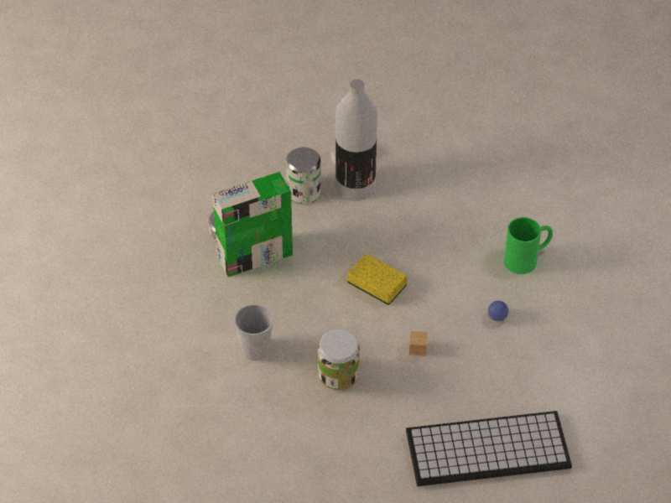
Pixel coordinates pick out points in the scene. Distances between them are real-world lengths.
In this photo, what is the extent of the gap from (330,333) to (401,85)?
2.721ft

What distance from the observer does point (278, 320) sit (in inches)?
139.45

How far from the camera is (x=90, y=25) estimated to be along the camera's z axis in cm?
412.4

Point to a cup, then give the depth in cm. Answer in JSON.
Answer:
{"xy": [254, 330], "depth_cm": 348.9}

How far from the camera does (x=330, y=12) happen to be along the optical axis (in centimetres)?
415.6

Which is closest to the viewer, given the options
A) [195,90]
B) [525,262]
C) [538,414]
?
[538,414]

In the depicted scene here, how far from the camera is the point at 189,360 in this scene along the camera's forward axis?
11.399 feet

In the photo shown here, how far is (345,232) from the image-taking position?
12.135ft

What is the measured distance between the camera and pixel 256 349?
3.44m

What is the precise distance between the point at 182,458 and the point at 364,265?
0.58m

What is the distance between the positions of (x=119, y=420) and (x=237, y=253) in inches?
17.32

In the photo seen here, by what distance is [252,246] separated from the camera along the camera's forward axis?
3.58 metres

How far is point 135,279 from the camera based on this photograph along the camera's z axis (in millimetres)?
3612

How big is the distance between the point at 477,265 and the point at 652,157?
0.52 m

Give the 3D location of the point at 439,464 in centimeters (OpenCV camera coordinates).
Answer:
(19.8, 40.8, 329.4)

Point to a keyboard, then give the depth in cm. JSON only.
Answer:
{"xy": [487, 448], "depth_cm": 331.8}

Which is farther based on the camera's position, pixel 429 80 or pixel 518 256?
pixel 429 80

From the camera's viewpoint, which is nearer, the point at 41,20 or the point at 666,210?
the point at 666,210

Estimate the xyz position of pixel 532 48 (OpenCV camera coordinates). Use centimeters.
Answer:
(46.5, -48.1, 407.7)
